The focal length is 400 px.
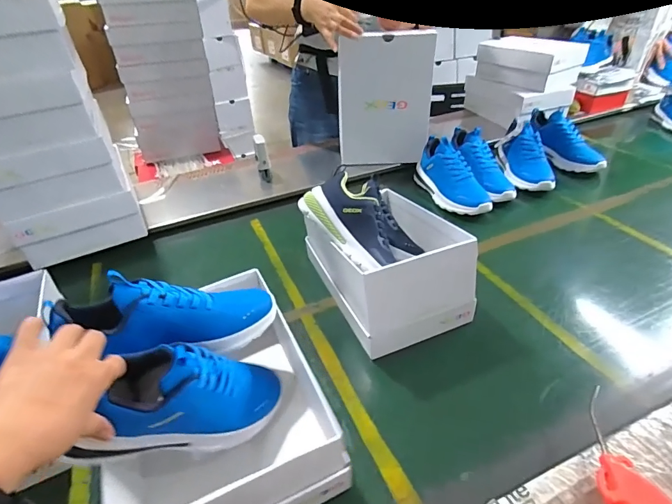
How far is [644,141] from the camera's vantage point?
1472mm

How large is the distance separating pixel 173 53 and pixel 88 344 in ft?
4.585

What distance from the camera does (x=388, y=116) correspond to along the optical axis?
104.4 cm

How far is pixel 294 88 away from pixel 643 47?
119.8cm

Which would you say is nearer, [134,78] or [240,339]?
[240,339]

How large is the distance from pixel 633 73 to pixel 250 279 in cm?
154.5

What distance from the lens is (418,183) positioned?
1069mm

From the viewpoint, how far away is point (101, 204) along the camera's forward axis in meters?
0.812

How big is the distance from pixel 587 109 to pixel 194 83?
1440mm

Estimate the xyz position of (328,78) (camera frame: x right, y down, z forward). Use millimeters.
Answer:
(-25, -535, 1224)

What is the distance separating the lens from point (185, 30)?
4.613 ft

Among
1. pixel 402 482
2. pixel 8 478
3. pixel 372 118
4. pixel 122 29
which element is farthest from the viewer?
pixel 122 29

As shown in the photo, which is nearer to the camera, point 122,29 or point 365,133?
point 365,133

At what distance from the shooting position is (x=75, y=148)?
0.748m

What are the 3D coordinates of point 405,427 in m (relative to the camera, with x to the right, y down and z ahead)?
(0.093, 0.236, 0.534)

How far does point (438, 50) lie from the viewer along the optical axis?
5.876ft

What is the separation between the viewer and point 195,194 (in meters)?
1.088

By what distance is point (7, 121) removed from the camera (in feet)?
2.214

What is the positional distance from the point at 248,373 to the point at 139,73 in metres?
1.335

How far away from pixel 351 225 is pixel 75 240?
59.2 cm

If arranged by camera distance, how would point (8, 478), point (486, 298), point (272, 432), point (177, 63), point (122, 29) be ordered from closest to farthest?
1. point (8, 478)
2. point (272, 432)
3. point (486, 298)
4. point (122, 29)
5. point (177, 63)

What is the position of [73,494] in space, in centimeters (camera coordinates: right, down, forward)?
(-31.5, 29.2, 47.8)

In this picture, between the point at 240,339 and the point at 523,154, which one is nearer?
the point at 240,339
